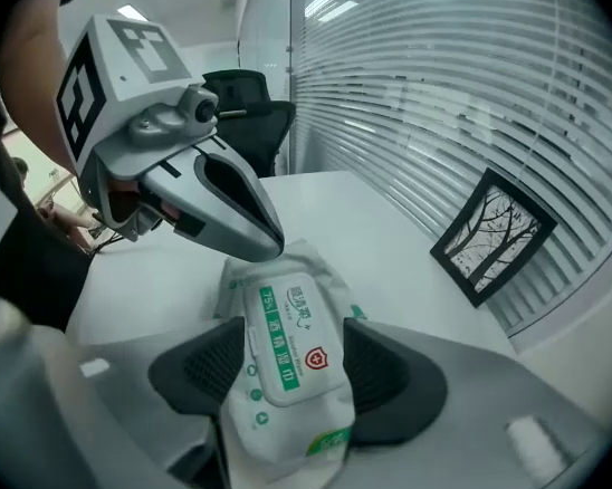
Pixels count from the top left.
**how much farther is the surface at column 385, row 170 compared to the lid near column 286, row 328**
25.5 cm.

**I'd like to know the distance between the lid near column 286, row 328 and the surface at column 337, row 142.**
60.3 cm.

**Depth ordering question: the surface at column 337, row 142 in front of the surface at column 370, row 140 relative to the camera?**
No.

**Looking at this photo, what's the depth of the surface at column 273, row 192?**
35.7 cm.

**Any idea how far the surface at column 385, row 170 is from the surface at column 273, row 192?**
28.3 cm.

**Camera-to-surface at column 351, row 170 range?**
51.3 cm.

